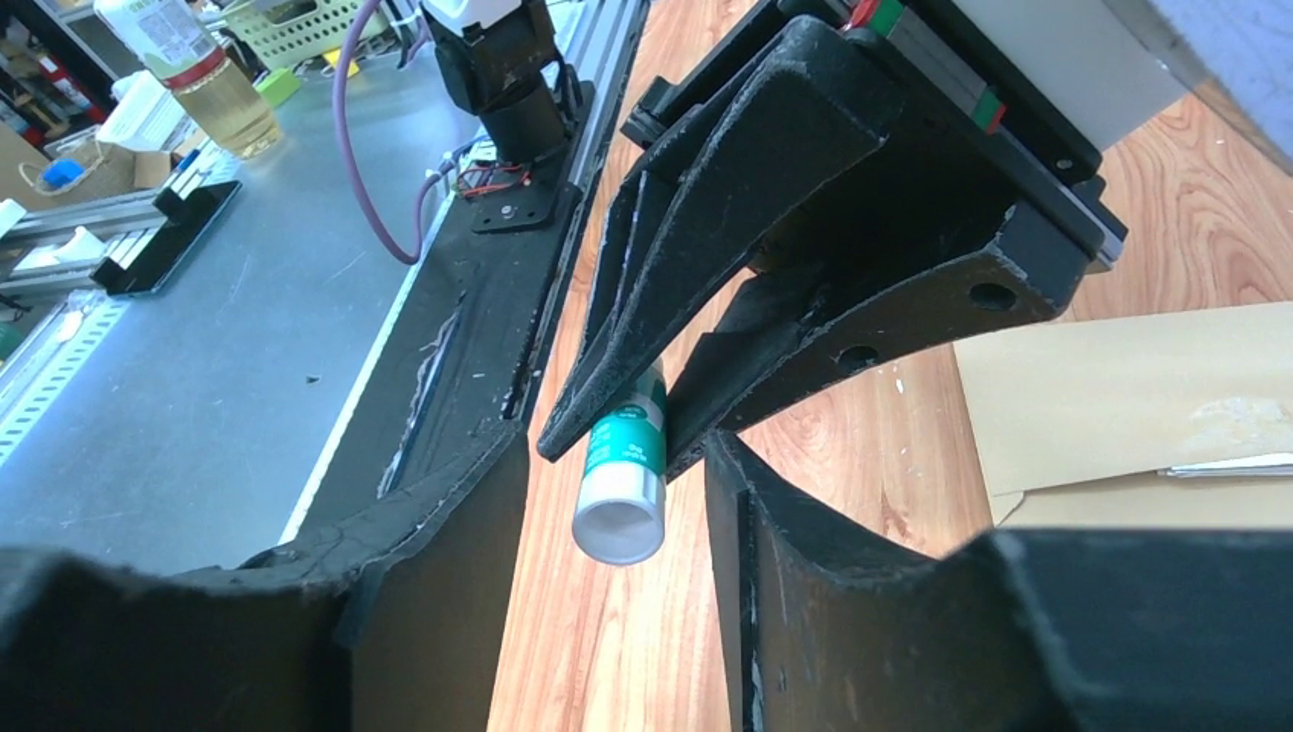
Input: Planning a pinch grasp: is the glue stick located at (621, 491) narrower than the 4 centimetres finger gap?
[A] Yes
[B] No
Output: A
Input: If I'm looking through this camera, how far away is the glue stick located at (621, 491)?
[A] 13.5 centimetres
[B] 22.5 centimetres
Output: A
